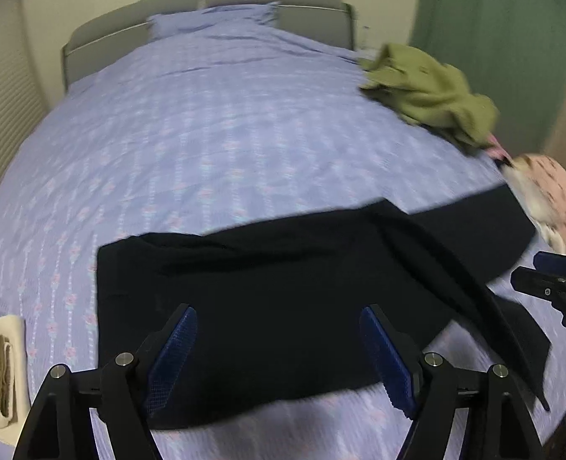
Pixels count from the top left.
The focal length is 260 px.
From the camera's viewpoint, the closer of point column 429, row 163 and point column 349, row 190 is point column 349, row 190.
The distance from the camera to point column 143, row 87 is 72 cm.
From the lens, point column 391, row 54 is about 76 cm away.
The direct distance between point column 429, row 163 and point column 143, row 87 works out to 95 cm.
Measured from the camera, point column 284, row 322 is 29 cm away.
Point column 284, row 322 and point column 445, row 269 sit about 25 cm from each other.
